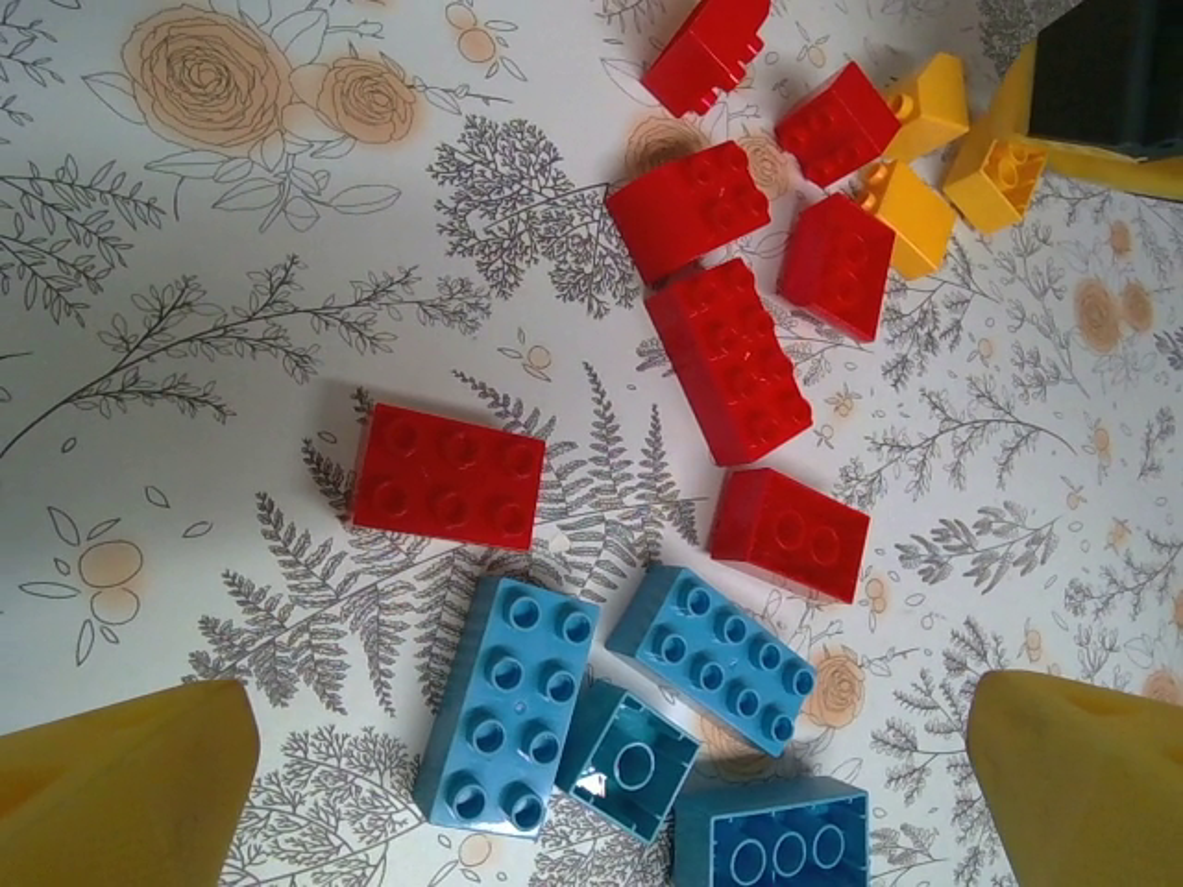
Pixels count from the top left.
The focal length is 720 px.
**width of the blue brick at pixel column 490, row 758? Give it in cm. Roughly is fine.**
3

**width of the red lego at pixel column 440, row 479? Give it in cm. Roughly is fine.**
3

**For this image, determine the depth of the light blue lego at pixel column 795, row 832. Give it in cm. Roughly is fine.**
22

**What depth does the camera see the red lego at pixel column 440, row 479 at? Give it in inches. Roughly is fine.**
7

